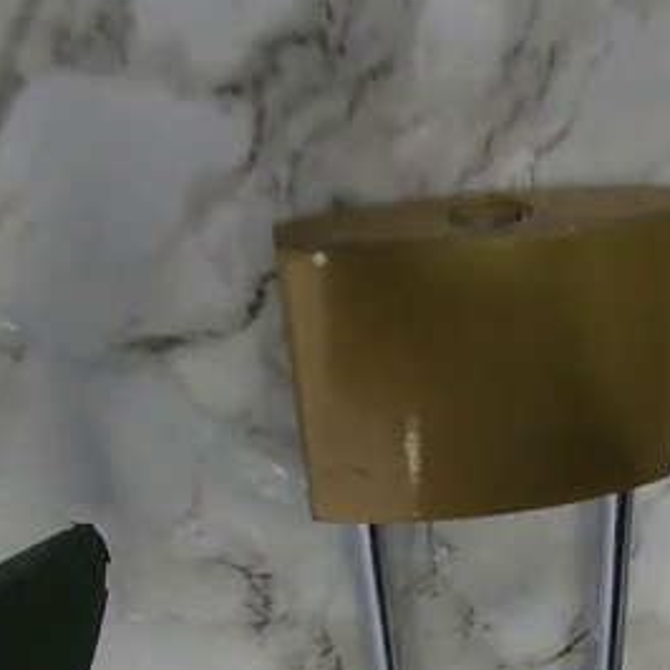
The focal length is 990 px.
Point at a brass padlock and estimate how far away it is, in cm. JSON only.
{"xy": [487, 341], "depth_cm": 13.1}
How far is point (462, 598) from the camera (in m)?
0.179
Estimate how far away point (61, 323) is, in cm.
14.1
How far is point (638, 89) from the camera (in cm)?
13.5
